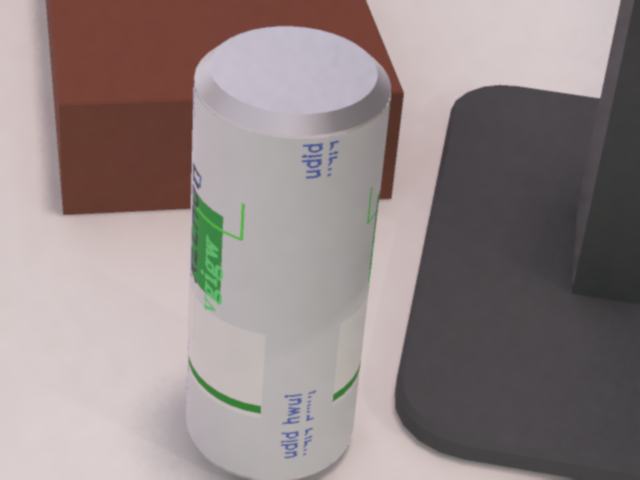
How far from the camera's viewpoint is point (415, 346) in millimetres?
521

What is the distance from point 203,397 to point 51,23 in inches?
7.88

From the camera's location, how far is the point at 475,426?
492 millimetres

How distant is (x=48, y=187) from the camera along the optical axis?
595 millimetres

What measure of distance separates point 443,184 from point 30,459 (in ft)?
0.656

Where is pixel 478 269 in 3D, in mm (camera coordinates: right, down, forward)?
(56, 11, 557)

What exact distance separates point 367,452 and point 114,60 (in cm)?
18.2

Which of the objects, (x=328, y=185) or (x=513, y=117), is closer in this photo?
(x=328, y=185)

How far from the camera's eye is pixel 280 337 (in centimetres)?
44.0

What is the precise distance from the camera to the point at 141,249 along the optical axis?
0.569 m

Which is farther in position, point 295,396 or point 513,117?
point 513,117

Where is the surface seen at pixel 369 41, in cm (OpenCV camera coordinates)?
(1.9, -7.6, 60.1)

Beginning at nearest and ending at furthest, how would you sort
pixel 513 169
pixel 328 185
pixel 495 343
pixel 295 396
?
1. pixel 328 185
2. pixel 295 396
3. pixel 495 343
4. pixel 513 169

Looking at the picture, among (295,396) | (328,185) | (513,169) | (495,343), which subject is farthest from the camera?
(513,169)

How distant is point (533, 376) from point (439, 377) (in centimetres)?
3.1

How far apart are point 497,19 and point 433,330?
241mm

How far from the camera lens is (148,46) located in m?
0.587

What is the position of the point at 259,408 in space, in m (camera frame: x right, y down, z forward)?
(-0.018, 0.049, 0.457)

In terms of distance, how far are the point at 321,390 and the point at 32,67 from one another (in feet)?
0.874

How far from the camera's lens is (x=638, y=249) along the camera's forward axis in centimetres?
53.3

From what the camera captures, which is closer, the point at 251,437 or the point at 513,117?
the point at 251,437

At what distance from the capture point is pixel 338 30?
0.606 metres

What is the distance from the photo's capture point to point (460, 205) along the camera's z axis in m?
0.587
